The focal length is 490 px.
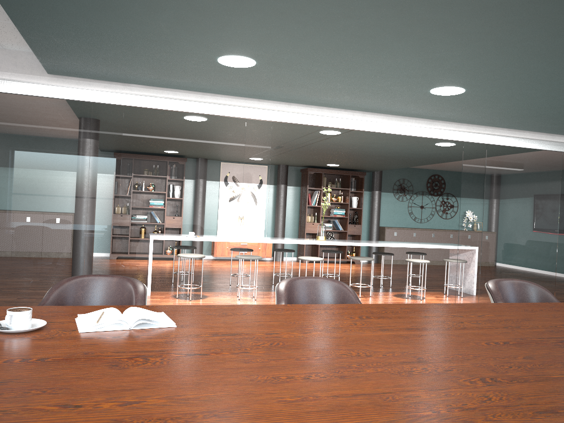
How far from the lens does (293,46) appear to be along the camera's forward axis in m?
2.81

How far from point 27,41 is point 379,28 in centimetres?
209

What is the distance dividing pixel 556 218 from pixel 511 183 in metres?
0.70

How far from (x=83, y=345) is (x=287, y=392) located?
23.4 inches

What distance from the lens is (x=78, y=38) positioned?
286 centimetres

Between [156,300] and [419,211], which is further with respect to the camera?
[419,211]

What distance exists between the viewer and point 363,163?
359 inches

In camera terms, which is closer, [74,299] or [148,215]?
[74,299]

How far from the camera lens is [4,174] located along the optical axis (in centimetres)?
377

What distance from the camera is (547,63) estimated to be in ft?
9.45

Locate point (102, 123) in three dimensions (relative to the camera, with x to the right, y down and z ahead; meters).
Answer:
(-1.46, -0.71, 3.96)

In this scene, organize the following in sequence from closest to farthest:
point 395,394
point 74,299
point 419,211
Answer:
point 395,394 → point 74,299 → point 419,211

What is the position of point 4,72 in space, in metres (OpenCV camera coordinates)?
(-2.09, -1.05, 3.67)

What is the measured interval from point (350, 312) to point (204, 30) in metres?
1.69

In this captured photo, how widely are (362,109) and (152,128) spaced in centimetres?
185

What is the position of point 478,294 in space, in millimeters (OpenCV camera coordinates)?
(2036, 863, 5049)

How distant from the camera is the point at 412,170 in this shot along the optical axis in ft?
37.5

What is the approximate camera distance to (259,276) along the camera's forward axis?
4379 millimetres

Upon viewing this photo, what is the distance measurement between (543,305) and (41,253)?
138 inches

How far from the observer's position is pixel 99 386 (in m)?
1.01

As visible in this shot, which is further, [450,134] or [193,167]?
[450,134]

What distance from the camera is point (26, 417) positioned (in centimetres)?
85

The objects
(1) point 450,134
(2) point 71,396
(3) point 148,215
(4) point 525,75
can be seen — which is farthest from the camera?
(1) point 450,134
